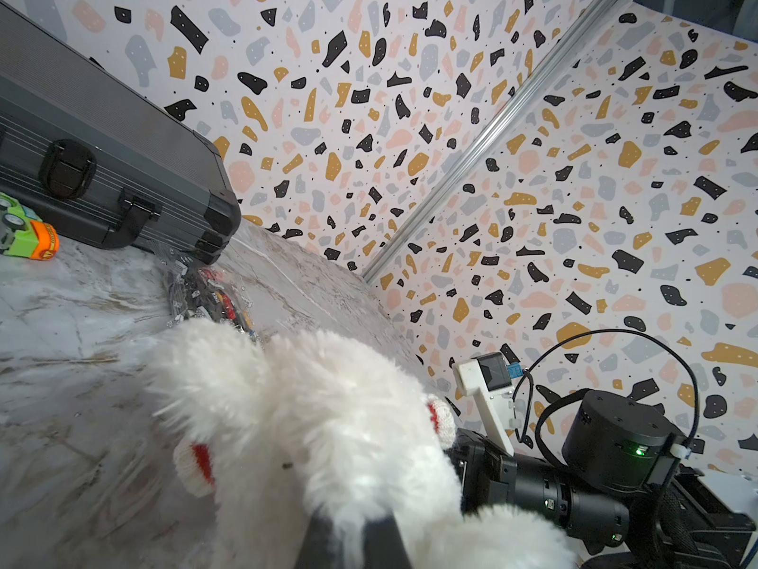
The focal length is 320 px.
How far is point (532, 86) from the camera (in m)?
0.84
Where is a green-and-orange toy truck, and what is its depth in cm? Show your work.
Position in the image: (22, 235)
Opposite edges: (9, 255), (33, 211)
Size in the image = sqrt((33 - 9)^2 + (255 - 211)^2) = 50 px
Real size: about 4.1 cm
Distance = focal length * real size / size in the image = 320 * 4.1 / 50 = 26.2 cm
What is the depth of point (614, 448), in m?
0.25
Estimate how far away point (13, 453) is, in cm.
18.5
